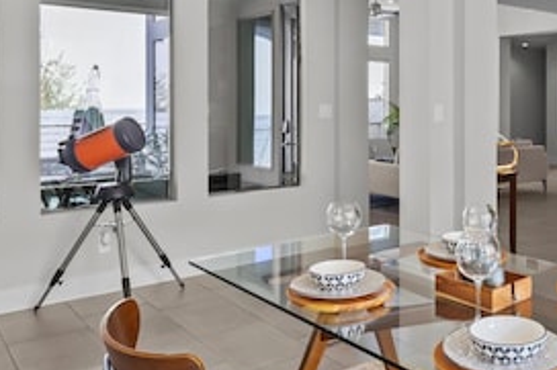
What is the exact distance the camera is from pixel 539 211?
698 cm

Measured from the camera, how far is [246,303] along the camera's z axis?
13.7ft

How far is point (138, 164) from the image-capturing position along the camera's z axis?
15.8 ft

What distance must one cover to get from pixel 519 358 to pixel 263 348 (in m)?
2.20

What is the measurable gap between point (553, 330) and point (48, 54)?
12.3ft

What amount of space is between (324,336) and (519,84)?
1092 centimetres

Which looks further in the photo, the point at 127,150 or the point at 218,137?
the point at 218,137

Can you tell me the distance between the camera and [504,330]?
1542mm

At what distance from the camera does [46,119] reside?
4.40 metres

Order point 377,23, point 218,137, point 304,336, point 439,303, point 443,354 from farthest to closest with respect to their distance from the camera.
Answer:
point 377,23, point 218,137, point 304,336, point 439,303, point 443,354

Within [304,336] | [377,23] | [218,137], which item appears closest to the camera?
[304,336]

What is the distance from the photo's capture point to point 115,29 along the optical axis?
461 centimetres

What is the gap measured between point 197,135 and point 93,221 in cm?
98

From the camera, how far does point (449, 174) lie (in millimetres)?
4244

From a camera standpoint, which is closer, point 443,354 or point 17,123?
point 443,354

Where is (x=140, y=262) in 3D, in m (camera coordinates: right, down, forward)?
(-0.90, 0.51, 4.80)

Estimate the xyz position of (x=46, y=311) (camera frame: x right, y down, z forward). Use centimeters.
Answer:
(-133, 73, 432)

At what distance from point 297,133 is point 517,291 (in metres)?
3.62

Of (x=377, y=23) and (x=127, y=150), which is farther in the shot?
(x=377, y=23)

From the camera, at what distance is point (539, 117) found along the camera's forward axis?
40.1 ft

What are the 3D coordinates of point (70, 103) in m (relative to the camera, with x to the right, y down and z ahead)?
(-1.31, -0.56, 4.51)

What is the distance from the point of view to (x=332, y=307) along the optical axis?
6.40ft

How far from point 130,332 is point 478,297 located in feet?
3.12
